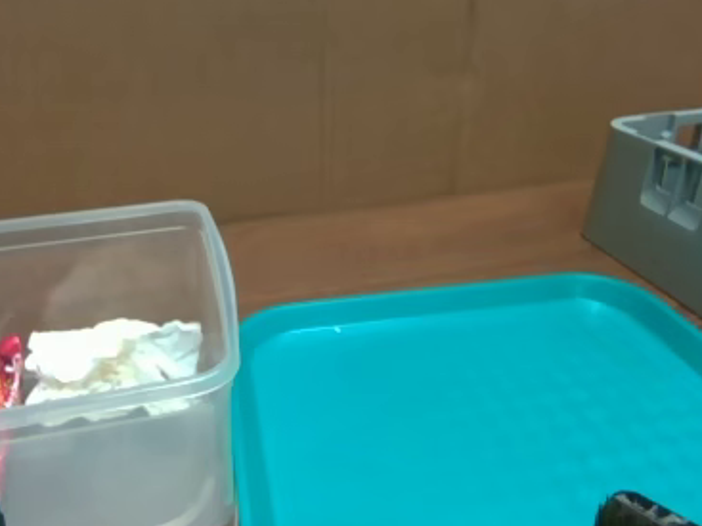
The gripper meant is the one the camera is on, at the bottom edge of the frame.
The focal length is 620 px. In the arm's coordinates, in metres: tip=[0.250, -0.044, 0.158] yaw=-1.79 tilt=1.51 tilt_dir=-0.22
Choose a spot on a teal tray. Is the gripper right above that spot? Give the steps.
Teal tray: at (450, 410)
Spot straight below the gripper: below the picture
Gap right in the picture: about 0.084 m
Gap up in the picture: about 0.218 m
Picture right, in the arm's axes = (cos(yaw), sin(yaw)) = (cos(-1.79), sin(-1.79)) = (-0.217, -0.976)
Picture up, in the arm's axes = (-sin(yaw), cos(yaw)) = (0.976, -0.217)
Move = gap right * picture right + gap up * picture up = 0.084 * (-0.217, -0.976) + 0.218 * (0.976, -0.217) = (0.195, -0.129) m
New position = tip + move = (0.250, -0.044) + (0.195, -0.129) = (0.445, -0.173) m
Distance to move = sqrt(0.195^2 + (-0.129)^2) = 0.234 m
Lined up (within 0.02 m)? 0.234 >= 0.02, so no
